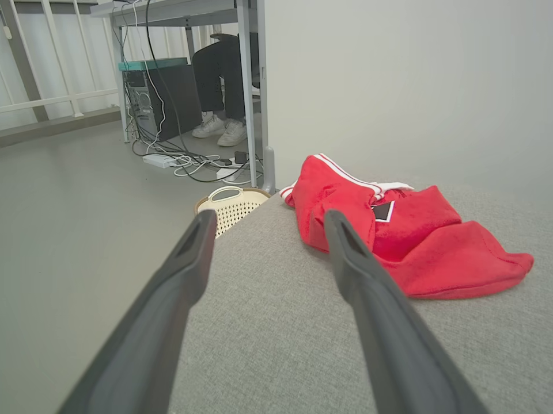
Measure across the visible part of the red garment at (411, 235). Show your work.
Actual span ≈ 24.6 cm
Edge pixels: (299, 177), (510, 287)
Span in the image = √((510 - 299)² + (287 - 177)²) = 238 px
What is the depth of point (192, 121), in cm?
200.5
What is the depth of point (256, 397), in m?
0.189
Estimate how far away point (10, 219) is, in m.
1.217
